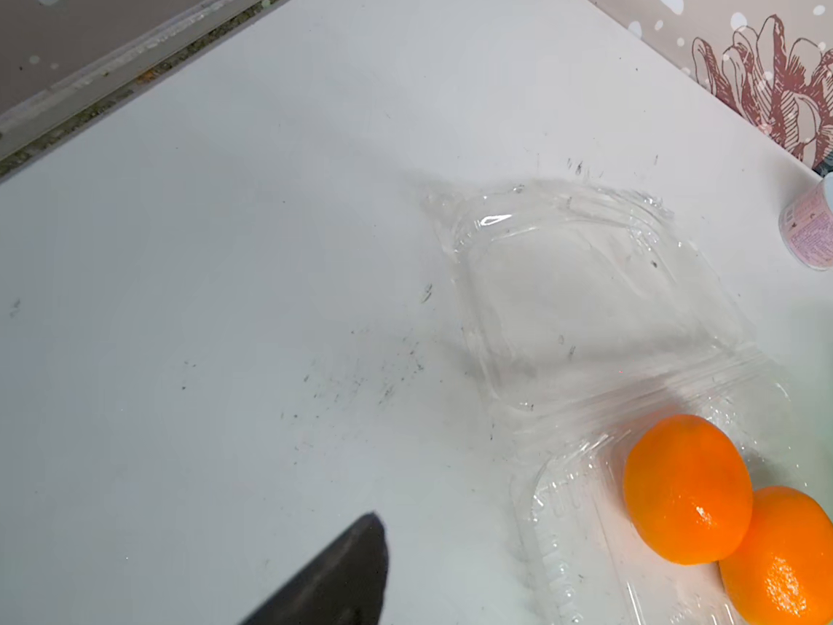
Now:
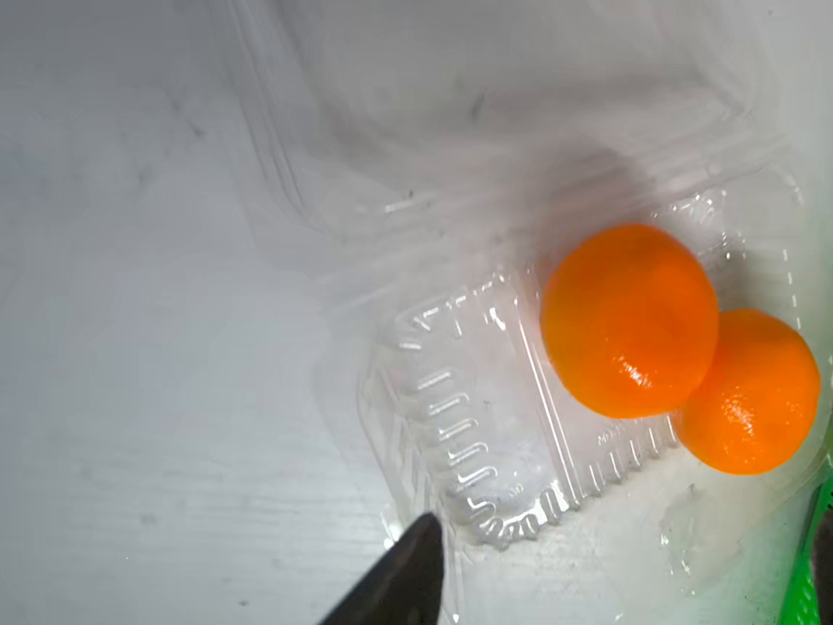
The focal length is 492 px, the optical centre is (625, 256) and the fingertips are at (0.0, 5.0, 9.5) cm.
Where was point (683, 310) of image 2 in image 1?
[725, 465]
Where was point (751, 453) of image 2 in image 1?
[799, 603]
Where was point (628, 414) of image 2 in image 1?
[693, 560]
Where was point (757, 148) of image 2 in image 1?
[749, 366]
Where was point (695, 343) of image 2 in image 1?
[736, 491]
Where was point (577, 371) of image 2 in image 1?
[656, 514]
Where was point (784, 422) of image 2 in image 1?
[821, 572]
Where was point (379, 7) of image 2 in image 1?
[521, 300]
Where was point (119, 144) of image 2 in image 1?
[379, 373]
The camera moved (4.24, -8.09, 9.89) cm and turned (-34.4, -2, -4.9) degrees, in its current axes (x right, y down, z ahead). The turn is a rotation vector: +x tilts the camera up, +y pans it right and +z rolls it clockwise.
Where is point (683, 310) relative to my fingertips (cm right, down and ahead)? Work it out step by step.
Same point in image 1: (725, 465)
Lens distortion: small, but non-square pixels can throw off triangulation
Depth by eye ~ 18.7 cm
Right of the camera ~ 2.2 cm
Down from the camera ~ 1.9 cm
From the fingertips = (right, down, depth) - fingertips = (2.2, 1.9, 18.7) - (0.0, 5.0, 9.5) = (2.2, -3.1, 9.2) cm
Is that point where the fingertips would close? no
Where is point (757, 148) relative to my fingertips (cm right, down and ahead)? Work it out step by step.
Same point in image 1: (749, 366)
Lens distortion: small, but non-square pixels can throw off triangulation
Depth by eye ~ 28.3 cm
Right of the camera ~ 7.6 cm
Down from the camera ~ -5.8 cm
From the fingertips = (right, down, depth) - fingertips = (7.6, -5.8, 28.3) - (0.0, 5.0, 9.5) = (7.6, -10.8, 18.8) cm
Is that point where the fingertips would close? no
